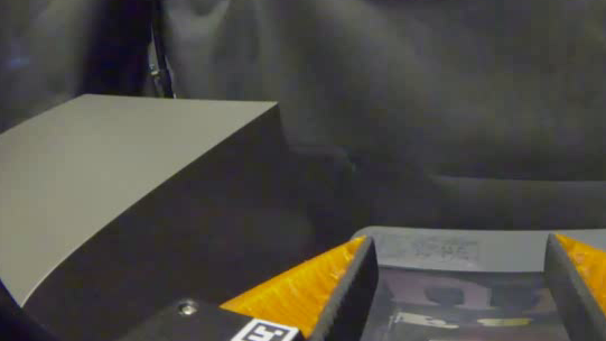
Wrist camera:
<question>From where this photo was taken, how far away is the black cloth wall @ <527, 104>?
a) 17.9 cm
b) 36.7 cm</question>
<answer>b</answer>
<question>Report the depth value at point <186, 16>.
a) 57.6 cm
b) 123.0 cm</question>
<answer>a</answer>
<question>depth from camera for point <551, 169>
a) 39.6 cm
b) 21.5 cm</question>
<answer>a</answer>
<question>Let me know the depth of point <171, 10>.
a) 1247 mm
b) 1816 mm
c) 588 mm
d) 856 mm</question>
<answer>c</answer>
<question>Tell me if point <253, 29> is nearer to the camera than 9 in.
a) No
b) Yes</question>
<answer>a</answer>
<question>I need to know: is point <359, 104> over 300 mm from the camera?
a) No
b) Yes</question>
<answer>b</answer>
